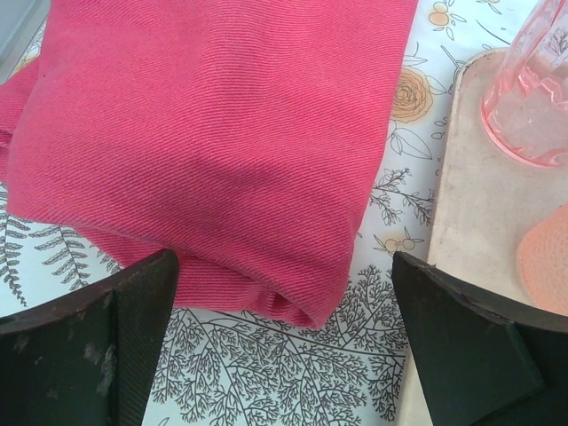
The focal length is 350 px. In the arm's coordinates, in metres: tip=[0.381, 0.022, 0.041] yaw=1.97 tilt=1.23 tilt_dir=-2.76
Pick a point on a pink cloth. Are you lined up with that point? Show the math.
Pink cloth: at (284, 266)
Spot straight below the gripper: (283, 257)
Error right in the picture ≈ 0.000 m
Error up in the picture ≈ -0.004 m
Picture right, in the arm's axes = (cos(yaw), sin(yaw)) = (cos(1.97), sin(1.97)) = (-0.389, 0.921)
Picture up, in the arm's axes = (-sin(yaw), cos(yaw)) = (-0.921, -0.389)
Move = error right × picture right + error up × picture up = 0.000 × (-0.389, 0.921) + (-0.004) × (-0.921, -0.389) = (0.004, 0.002) m
Goal = tip + move = (0.381, 0.022) + (0.004, 0.002) = (0.385, 0.024) m
Length of the move = √(0.004² + 0.002²) = 0.004 m
Lined up (within 0.02 m)? 0.004 < 0.02, so yes
